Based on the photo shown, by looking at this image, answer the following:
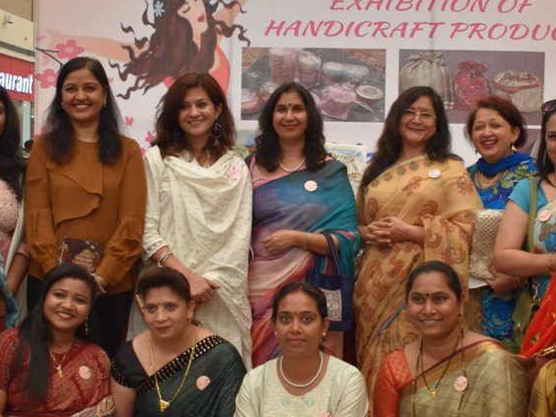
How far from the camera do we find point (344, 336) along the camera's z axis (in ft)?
11.6

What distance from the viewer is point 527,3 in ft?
14.3

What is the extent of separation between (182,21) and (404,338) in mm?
1918

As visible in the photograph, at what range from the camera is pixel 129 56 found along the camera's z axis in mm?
4441

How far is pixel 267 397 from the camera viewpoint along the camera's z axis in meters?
2.81

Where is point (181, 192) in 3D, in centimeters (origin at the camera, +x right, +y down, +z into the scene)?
(-33, -5, 333)

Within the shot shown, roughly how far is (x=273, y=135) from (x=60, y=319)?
1.01 m

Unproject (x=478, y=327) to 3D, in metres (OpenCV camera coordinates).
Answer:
(0.70, 0.42, 3.39)

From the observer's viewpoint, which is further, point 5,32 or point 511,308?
point 5,32

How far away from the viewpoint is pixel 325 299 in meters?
2.91

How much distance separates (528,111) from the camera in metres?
4.44

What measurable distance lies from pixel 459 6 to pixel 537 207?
1470 millimetres

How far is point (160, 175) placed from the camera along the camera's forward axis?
3.35m

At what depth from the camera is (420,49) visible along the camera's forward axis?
4418 mm

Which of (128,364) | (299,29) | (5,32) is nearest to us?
(128,364)

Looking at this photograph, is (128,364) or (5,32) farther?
(5,32)

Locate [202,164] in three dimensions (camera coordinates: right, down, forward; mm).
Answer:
(-260, -150, 3372)

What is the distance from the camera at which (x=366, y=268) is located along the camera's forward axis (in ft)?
11.1

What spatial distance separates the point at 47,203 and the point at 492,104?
63.9 inches

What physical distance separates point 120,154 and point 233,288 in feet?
1.94

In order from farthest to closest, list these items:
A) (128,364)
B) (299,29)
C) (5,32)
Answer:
1. (5,32)
2. (299,29)
3. (128,364)

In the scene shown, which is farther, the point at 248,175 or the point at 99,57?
the point at 99,57

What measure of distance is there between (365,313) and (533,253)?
602mm
